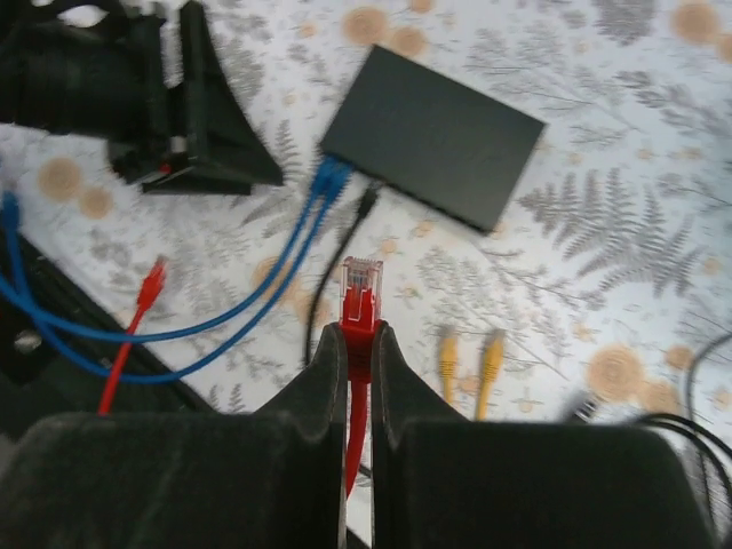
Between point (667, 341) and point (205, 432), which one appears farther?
point (667, 341)

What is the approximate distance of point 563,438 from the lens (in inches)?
1.29

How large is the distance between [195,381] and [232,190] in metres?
0.161

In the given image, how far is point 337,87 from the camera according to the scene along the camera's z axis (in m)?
0.391

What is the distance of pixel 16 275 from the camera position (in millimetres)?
373

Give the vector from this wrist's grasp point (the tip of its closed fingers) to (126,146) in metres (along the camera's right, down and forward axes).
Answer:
(-0.145, -0.100, 0.122)

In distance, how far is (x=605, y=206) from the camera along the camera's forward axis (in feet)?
1.229

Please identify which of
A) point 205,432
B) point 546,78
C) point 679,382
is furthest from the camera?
point 546,78

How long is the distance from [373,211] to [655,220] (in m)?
0.237

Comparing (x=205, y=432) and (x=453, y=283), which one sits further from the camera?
(x=453, y=283)

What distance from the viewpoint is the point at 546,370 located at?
1.198 ft

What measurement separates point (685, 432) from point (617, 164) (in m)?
0.225

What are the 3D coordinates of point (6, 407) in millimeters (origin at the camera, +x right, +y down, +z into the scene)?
(-306, 109, 377)

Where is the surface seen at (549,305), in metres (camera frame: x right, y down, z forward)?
(0.151, 0.022, 0.369)

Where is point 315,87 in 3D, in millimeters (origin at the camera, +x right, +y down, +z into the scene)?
(-45, -168, 392)

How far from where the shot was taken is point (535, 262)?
0.373 metres

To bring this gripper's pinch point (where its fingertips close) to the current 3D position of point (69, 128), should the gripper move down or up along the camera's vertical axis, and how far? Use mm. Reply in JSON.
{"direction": "up", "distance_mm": 101}

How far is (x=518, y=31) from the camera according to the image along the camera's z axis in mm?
390

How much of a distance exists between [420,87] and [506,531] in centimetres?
37.7

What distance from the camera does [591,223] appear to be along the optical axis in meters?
0.374

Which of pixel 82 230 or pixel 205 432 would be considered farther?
pixel 82 230

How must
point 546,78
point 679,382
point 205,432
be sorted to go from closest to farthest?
1. point 205,432
2. point 679,382
3. point 546,78

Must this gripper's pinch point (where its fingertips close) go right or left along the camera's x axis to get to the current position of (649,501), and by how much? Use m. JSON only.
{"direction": "right", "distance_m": 0.020}

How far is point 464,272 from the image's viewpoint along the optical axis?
1.226 ft

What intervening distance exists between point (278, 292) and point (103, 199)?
177mm

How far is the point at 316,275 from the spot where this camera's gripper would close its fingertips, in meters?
0.233

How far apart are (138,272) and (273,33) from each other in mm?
242
